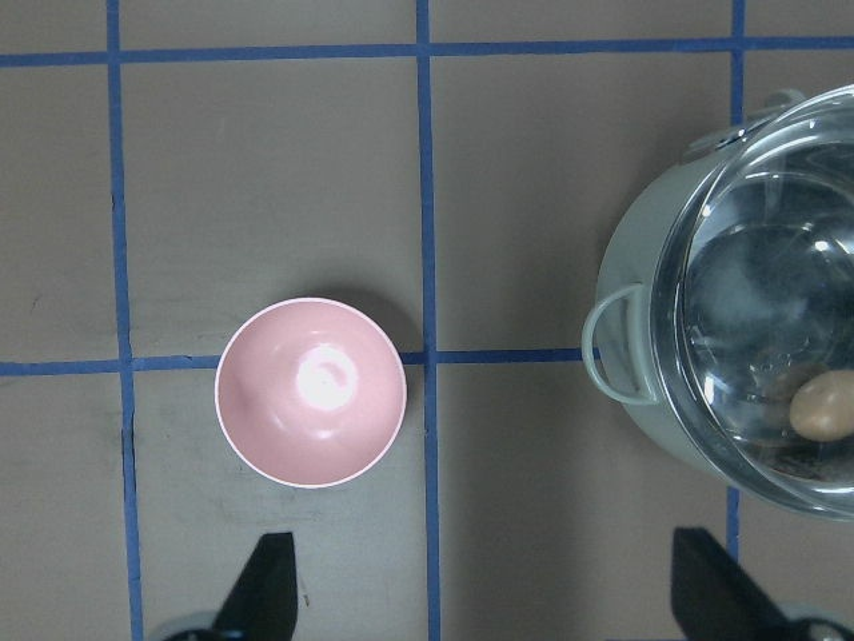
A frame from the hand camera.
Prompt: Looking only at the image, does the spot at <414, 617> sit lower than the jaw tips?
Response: yep

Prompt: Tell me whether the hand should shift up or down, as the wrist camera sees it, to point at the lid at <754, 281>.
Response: up

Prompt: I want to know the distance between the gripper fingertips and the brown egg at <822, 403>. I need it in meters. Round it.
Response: 0.36

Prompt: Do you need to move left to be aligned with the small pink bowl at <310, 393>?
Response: yep

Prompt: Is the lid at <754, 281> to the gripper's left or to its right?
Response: right

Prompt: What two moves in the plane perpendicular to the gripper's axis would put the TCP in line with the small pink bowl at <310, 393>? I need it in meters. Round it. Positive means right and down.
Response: [-0.11, 0.03]

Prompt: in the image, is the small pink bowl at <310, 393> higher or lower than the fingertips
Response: higher

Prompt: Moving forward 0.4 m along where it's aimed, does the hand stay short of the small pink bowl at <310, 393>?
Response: nope

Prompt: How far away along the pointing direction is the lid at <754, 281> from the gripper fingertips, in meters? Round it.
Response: 0.28

